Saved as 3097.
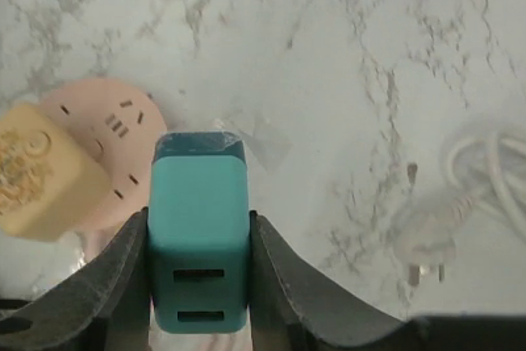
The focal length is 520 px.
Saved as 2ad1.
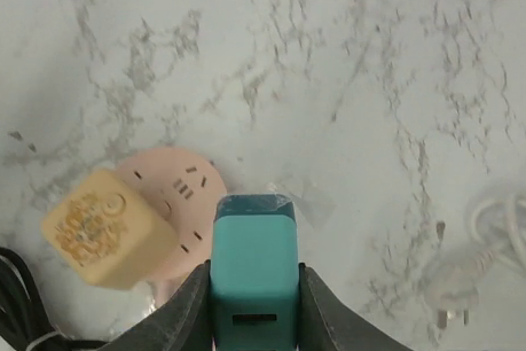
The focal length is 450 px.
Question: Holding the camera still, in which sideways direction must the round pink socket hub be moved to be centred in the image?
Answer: Right

